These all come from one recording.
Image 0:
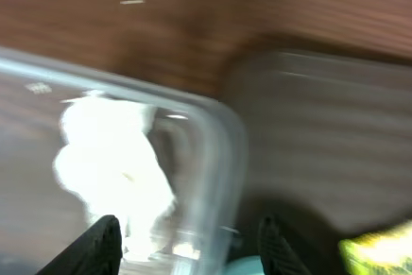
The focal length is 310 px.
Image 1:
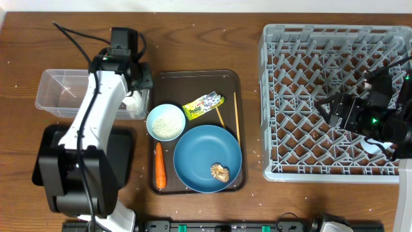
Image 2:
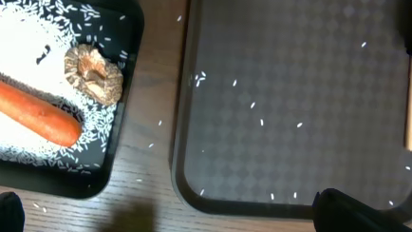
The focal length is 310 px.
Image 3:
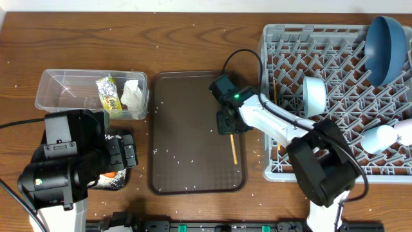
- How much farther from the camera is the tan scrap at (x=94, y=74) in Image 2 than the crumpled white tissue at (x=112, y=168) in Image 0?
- 7.1 cm
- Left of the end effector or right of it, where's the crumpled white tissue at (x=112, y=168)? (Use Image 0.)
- left
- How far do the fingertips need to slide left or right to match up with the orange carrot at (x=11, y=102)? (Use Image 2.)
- left 14.2 cm
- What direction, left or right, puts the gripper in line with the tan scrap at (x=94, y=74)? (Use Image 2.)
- left
